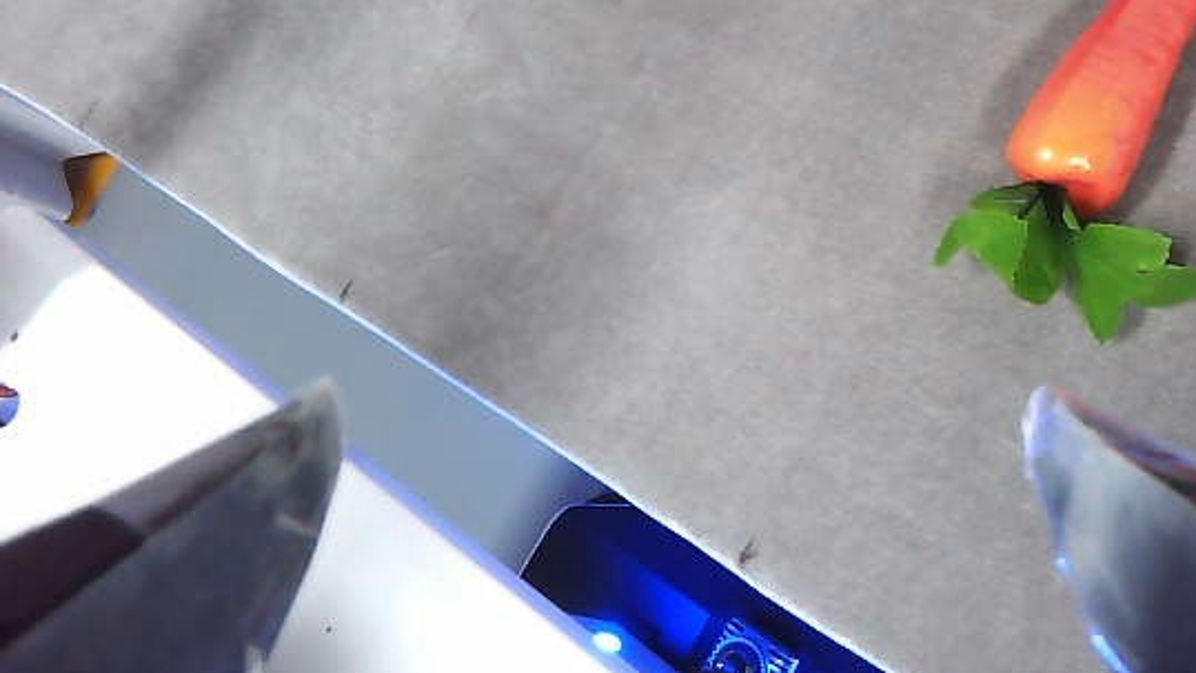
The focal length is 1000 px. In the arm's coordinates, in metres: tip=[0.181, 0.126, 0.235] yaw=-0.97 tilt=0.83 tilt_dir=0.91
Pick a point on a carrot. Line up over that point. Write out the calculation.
Carrot: at (1081, 136)
Going straight down, the gripper lands at: (901, 566)
Error right in the image ~ 0.072 m
Error up in the image ~ 0.126 m
Image right, in the arm's axes = (cos(yaw), sin(yaw)) = (cos(-0.97), sin(-0.97)) = (0.565, -0.825)
Image up, in the arm's axes = (-sin(yaw), cos(yaw)) = (0.825, 0.565)
Move = error right * image right + error up * image up = 0.072 * (0.565, -0.825) + 0.126 * (0.825, 0.565) = (0.145, 0.012) m
Goal = tip + move = (0.181, 0.126) + (0.145, 0.012) = (0.326, 0.138) m
Length of the move = sqrt(0.145**2 + 0.012**2) = 0.145 m
Lined up before the move (within 0.02 m)? 0.145 >= 0.02, so no
